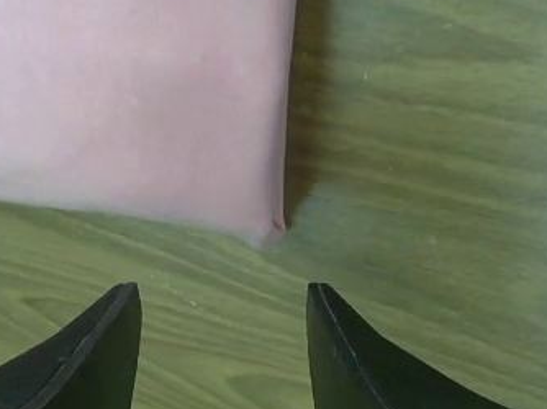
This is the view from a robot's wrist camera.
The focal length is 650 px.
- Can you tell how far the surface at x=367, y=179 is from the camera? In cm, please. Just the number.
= 19.4
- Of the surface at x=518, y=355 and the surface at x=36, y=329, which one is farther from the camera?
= surface at x=36, y=329
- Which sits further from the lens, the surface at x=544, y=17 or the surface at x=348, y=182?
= surface at x=348, y=182
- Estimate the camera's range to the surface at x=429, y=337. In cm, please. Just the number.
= 20.5
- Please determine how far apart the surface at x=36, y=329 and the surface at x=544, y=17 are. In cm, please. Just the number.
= 21.5
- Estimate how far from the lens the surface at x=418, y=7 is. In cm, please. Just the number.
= 17.3
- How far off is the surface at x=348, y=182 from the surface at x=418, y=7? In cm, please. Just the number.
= 5.4
